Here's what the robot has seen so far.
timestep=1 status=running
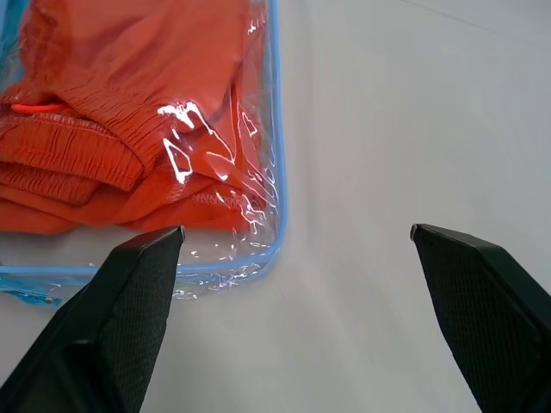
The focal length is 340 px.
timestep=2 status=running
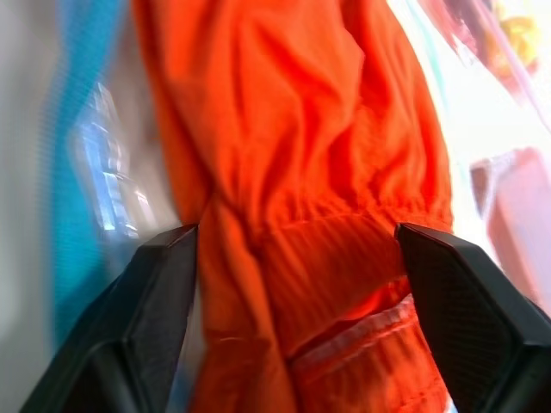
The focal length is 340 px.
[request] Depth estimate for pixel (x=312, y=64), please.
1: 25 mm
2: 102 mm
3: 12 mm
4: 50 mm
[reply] 2
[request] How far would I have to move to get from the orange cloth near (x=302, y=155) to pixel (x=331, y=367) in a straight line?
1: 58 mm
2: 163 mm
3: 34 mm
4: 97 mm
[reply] 1
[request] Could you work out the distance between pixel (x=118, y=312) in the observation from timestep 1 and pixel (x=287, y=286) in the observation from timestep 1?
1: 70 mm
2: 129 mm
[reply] 2
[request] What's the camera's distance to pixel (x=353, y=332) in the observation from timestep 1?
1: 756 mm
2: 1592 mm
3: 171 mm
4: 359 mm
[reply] 3
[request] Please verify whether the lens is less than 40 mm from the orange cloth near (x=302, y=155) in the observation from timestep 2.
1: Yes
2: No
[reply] 2
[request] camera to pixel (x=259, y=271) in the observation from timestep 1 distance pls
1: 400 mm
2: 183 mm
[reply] 2
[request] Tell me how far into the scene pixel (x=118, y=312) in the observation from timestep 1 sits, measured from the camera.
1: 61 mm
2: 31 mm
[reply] 1
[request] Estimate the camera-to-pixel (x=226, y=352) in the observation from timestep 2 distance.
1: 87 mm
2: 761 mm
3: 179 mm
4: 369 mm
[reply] 1
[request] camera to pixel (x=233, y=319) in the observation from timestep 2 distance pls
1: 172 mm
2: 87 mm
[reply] 2
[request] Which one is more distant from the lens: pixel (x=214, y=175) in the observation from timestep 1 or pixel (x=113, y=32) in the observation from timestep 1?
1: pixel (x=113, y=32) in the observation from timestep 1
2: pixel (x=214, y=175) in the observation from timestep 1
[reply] 1
